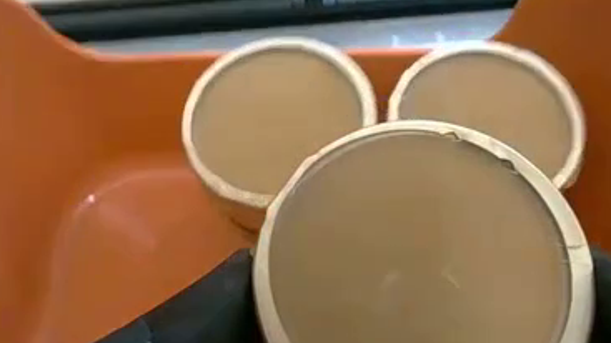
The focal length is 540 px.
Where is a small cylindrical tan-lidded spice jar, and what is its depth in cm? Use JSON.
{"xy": [425, 285], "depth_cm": 10.3}
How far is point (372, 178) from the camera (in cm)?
10.8
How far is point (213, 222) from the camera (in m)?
0.264
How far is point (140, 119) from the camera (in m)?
0.244
